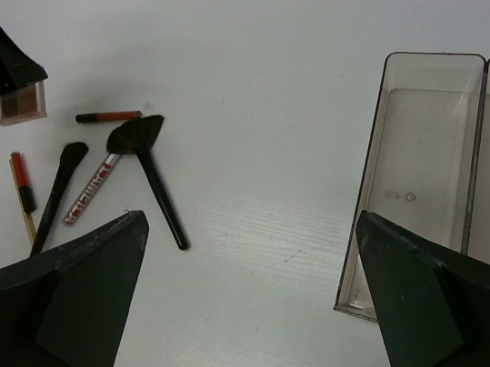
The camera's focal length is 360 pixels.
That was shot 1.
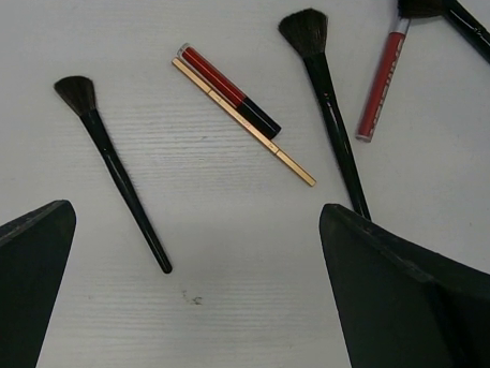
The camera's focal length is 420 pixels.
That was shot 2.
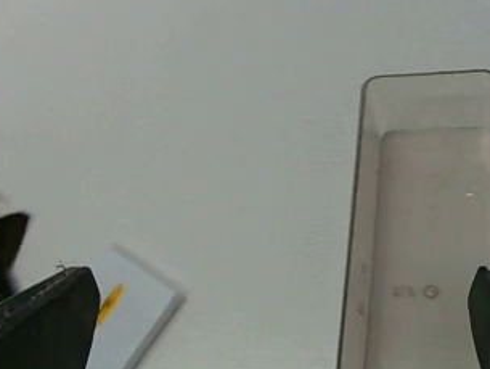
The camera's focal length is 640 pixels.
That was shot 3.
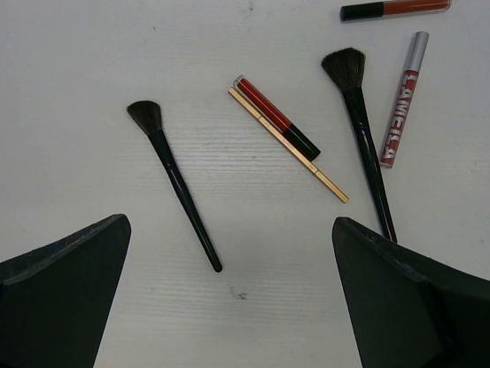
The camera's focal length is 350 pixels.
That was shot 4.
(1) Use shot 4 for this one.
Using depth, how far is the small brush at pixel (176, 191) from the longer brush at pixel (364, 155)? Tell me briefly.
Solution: Around 17.6 centimetres.
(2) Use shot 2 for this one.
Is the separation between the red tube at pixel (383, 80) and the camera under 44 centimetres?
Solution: Yep.
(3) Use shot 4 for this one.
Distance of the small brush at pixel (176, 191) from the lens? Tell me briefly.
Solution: Somewhere near 31.7 centimetres.
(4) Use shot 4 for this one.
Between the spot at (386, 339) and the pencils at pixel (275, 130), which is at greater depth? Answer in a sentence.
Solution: The pencils at pixel (275, 130) are more distant.
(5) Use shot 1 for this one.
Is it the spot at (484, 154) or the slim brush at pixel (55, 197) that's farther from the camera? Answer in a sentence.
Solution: That's the slim brush at pixel (55, 197).
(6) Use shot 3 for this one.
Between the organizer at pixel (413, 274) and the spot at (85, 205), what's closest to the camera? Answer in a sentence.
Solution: It's the organizer at pixel (413, 274).
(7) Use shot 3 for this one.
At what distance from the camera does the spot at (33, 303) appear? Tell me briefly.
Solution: Looks like 11.7 centimetres.
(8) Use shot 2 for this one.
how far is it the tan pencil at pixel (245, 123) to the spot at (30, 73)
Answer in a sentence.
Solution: My estimate is 18.0 centimetres.
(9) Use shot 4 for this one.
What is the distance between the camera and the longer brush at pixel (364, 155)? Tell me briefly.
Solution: 31.9 centimetres.
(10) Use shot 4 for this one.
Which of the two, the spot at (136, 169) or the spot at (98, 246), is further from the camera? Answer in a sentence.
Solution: I think the spot at (136, 169).
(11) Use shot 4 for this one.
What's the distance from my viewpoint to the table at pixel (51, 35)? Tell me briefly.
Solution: About 33.0 centimetres from the camera.
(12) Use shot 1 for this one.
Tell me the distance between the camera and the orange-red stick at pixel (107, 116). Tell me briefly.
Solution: About 47.5 centimetres from the camera.
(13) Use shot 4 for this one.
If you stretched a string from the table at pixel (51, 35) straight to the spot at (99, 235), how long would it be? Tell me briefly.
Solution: Approximately 29.8 centimetres.
